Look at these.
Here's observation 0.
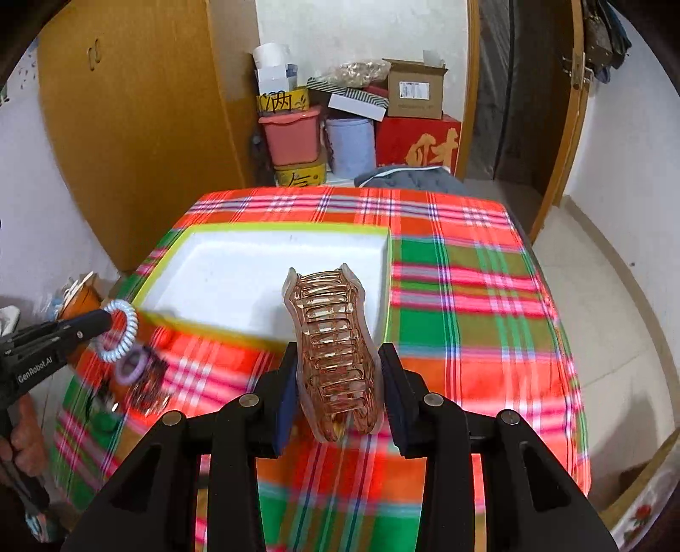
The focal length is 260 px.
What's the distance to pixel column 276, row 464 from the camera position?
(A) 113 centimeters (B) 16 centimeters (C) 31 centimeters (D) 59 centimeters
B
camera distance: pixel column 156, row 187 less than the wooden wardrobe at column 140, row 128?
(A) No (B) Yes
A
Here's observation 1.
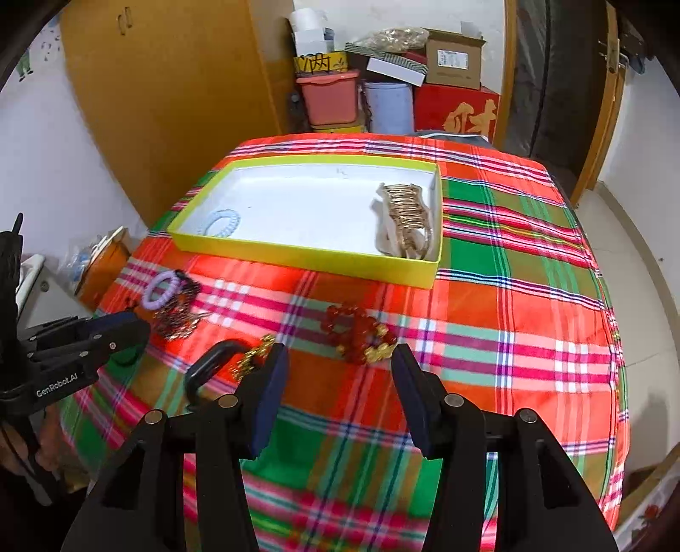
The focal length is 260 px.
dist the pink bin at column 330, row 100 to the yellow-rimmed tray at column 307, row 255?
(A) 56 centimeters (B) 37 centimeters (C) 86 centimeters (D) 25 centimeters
C
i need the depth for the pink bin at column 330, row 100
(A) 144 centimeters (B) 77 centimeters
B
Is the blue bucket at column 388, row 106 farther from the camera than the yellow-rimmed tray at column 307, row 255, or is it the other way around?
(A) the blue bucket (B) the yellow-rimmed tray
A
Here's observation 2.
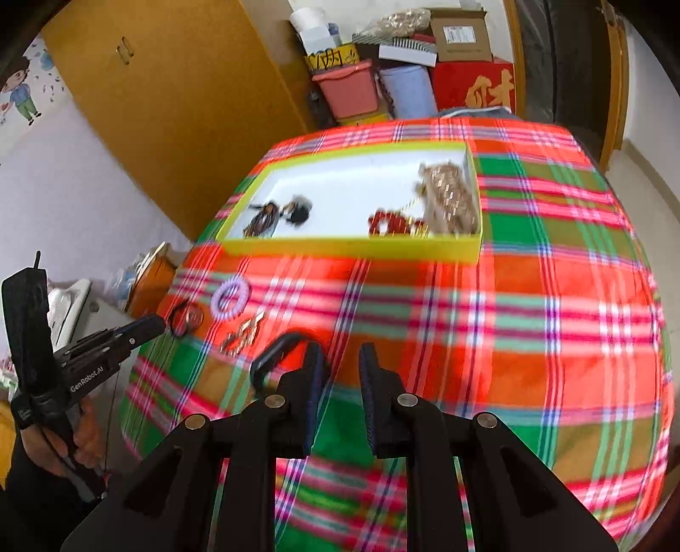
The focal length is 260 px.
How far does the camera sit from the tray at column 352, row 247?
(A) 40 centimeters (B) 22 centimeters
B
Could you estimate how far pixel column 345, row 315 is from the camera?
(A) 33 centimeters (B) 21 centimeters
B
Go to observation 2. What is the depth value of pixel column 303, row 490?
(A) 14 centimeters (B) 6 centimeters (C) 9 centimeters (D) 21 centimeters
A
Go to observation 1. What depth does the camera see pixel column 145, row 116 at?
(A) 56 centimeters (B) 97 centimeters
A
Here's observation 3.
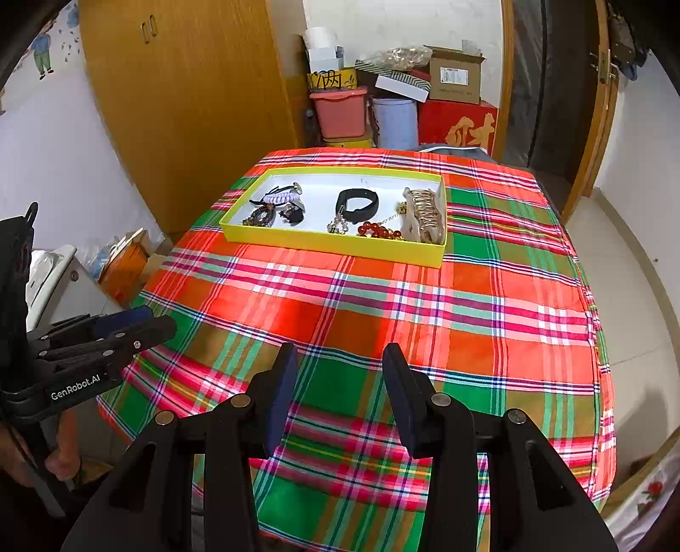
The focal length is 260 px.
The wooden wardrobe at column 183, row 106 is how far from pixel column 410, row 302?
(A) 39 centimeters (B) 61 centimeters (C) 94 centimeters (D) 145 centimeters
C
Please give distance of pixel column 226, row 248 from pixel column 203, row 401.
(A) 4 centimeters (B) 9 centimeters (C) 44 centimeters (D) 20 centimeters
D
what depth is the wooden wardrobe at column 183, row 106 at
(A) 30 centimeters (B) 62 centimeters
B
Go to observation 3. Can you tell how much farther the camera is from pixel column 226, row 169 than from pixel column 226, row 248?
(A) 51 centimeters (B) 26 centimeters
A
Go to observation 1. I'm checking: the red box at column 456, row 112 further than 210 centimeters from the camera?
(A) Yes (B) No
B
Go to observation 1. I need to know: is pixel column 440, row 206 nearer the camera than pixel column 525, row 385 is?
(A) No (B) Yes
A
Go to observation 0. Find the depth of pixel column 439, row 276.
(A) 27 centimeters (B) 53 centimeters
A
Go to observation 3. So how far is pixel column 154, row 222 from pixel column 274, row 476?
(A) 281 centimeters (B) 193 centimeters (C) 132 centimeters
C
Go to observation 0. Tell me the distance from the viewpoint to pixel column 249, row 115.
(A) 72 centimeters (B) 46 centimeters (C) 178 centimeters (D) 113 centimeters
A
